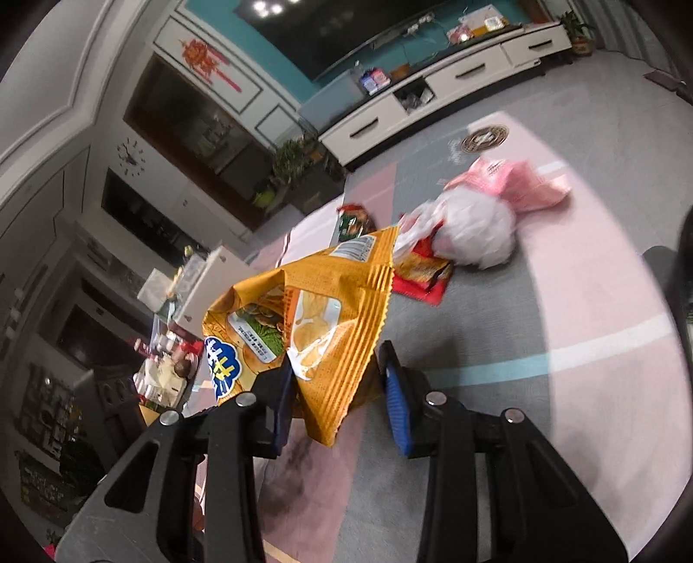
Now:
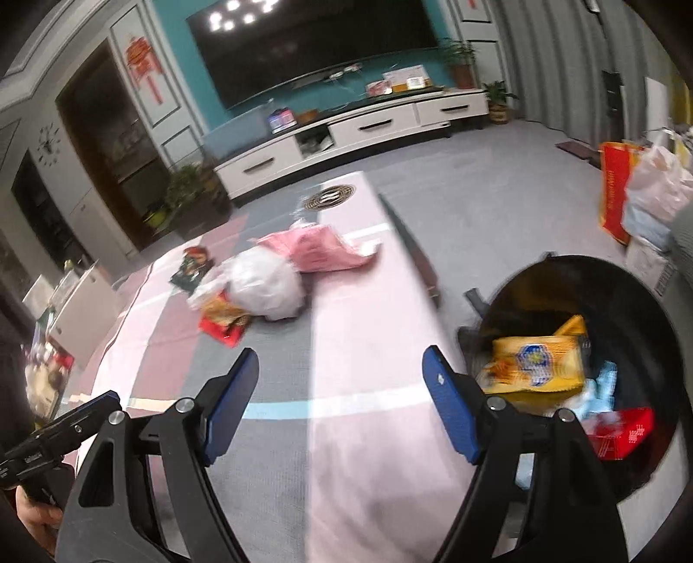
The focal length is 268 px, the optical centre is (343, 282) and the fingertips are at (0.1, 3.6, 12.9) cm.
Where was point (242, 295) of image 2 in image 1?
[460, 240]
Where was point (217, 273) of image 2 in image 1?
[411, 221]
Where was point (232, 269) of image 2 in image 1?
[440, 212]
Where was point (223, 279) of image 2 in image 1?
[424, 227]
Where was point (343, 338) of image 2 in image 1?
[566, 281]
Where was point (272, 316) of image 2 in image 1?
[485, 263]
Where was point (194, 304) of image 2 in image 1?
[392, 258]
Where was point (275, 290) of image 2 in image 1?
[495, 231]
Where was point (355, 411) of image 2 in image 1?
[602, 356]
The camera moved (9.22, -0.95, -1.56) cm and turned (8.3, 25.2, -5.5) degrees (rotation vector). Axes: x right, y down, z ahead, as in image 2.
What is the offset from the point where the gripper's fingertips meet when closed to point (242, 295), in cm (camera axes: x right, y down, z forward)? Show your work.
Same point in image 1: (460, 240)
Lens distortion: too large to triangulate
Depth by eye: about 23.1 cm
Right of the camera: about -9.2 cm
Down from the camera: about 1.2 cm
Offset = (right, down, depth) - fingertips = (-9.2, 1.2, 23.1) - (0.1, 3.6, 12.9) = (-9.3, -2.4, 10.2) cm
Would the fingertips close on that exact spot? no
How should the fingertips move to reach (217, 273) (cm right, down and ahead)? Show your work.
Same point in image 1: (411, 221)
Lens distortion: too large to triangulate
Depth by eye: about 24.7 cm
Right of the camera: about -12.6 cm
Down from the camera: about -0.9 cm
Offset = (right, down, depth) - fingertips = (-12.6, -0.9, 24.7) - (0.1, 3.6, 12.9) = (-12.7, -4.5, 11.8) cm
Would the fingertips close on that exact spot? no
